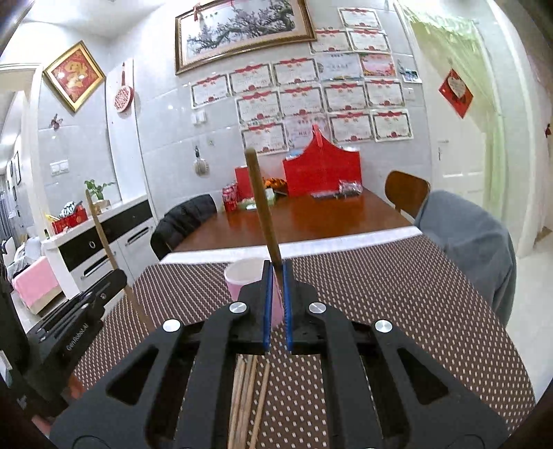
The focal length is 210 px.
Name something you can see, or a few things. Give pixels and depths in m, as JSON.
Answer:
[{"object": "pink cylindrical cup", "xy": [241, 276], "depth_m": 0.314}]

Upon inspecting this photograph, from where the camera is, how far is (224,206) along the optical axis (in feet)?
3.463

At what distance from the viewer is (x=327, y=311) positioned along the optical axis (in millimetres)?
75

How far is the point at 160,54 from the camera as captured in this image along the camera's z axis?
1093 millimetres

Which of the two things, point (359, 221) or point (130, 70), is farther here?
point (130, 70)

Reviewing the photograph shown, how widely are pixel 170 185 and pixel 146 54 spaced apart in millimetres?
1133

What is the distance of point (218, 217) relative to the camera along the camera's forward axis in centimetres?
100.4

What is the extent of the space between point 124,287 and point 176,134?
1413 millimetres

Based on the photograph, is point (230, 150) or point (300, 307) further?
point (230, 150)

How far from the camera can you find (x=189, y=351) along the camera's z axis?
2.41 inches

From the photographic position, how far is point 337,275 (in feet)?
1.424

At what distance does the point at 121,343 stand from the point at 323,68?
151.8cm

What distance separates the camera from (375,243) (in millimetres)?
522

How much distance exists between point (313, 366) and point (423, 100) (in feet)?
5.144

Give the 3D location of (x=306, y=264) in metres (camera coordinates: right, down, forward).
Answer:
(0.069, 0.124, 0.500)

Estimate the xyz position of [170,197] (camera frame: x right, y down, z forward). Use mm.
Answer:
(-799, -116, 1445)

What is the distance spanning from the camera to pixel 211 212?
1.131 meters

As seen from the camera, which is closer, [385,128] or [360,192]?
[360,192]
